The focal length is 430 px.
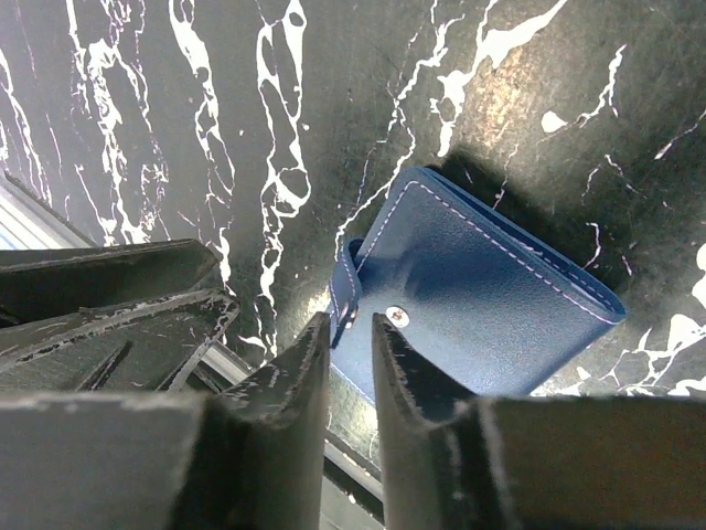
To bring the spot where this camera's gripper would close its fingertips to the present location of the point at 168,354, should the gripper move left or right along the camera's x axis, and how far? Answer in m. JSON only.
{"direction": "left", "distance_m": 0.061}

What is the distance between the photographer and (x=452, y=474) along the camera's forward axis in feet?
0.15

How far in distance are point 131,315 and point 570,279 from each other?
12.9 centimetres

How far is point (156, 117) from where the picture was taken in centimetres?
22.7

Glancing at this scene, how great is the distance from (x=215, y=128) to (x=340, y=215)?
78 mm

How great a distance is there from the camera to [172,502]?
3.2 centimetres

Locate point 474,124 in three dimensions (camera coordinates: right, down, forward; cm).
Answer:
(3.6, -4.5, 13.3)

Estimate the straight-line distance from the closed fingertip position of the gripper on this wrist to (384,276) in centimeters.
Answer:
2.1

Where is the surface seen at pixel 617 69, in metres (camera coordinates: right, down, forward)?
(0.065, -0.050, 0.108)

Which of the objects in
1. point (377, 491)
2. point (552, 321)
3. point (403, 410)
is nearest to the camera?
point (403, 410)

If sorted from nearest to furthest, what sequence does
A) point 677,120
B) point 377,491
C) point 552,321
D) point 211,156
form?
point 677,120 → point 552,321 → point 211,156 → point 377,491

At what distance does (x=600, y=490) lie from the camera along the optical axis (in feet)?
0.10

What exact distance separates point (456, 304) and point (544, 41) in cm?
7.9

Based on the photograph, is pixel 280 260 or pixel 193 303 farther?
pixel 280 260

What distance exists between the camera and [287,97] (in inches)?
6.75

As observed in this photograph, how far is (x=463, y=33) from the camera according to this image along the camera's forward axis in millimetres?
125

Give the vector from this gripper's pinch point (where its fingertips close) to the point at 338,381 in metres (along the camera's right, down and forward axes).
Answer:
(-0.008, 0.040, 0.080)

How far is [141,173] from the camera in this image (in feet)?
0.85

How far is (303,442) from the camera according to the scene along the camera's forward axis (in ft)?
0.26

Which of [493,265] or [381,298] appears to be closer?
[493,265]

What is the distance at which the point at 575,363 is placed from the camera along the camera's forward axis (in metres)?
0.15

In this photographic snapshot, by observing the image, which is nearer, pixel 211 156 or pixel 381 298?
pixel 381 298

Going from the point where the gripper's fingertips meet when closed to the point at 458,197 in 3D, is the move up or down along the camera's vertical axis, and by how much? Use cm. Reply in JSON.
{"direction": "up", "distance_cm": 4.1}

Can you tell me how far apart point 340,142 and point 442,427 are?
0.458 ft

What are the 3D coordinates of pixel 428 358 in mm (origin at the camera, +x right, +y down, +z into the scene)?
(26, 32, 156)

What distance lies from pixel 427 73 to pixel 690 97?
70 mm

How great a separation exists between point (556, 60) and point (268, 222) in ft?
0.45
